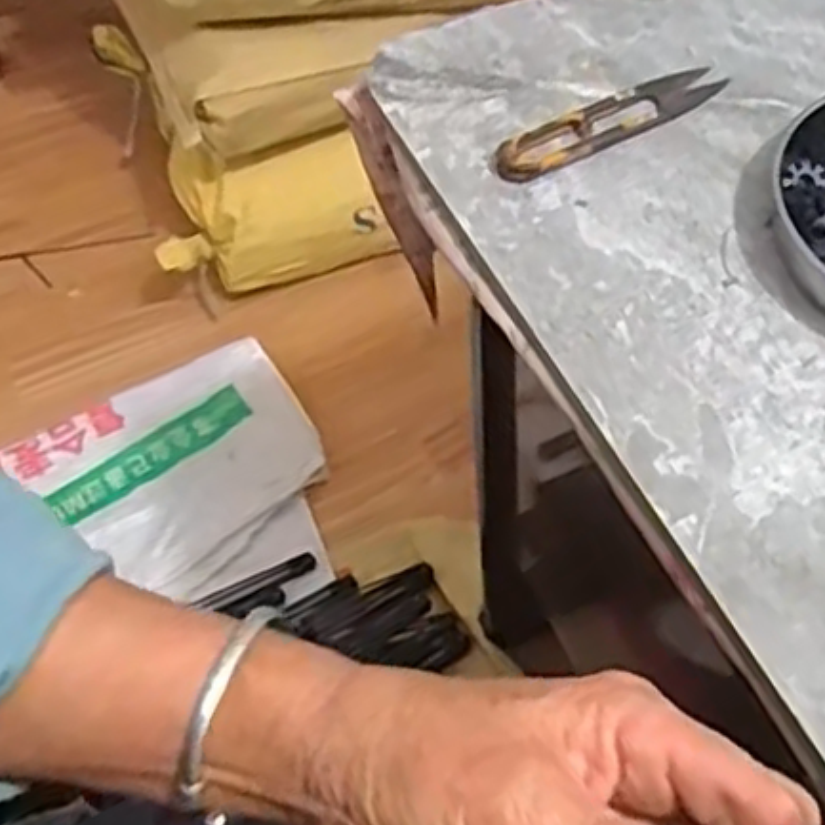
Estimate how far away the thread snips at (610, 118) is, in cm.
48.7
